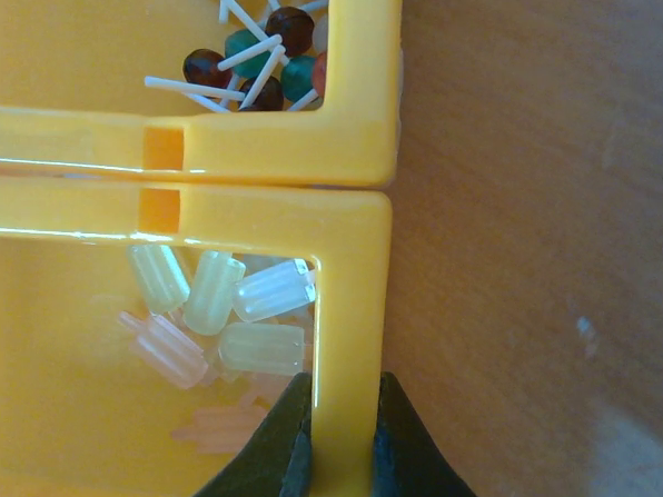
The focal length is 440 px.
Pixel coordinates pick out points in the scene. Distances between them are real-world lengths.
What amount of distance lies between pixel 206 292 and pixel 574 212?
110 mm

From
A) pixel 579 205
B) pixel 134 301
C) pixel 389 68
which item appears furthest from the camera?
pixel 134 301

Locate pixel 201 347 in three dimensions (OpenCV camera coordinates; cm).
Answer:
(-4.4, 3.4, 15.0)

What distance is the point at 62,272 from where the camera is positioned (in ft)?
0.519

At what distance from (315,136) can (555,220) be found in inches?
2.39

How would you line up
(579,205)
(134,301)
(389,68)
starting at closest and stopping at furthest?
(389,68) < (579,205) < (134,301)

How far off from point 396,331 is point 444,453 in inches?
1.41

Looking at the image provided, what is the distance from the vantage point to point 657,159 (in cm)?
8.4

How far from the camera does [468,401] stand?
0.378ft

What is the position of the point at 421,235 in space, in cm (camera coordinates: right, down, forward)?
(2.6, -0.4, 12.4)

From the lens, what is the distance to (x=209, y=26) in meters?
0.144

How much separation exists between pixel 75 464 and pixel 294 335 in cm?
9.9

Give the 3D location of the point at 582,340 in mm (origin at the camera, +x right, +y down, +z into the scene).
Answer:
(56, 20, 95)

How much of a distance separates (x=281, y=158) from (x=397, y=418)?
0.048 m

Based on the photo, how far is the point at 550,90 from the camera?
0.320 feet

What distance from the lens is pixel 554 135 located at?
97 mm

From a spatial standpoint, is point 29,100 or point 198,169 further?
point 29,100

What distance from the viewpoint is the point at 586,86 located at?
0.092m

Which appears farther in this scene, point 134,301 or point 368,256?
point 134,301

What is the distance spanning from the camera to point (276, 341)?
0.471 feet

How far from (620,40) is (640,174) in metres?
0.028

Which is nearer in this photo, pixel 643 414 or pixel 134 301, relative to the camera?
pixel 643 414

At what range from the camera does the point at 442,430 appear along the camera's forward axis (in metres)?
0.121
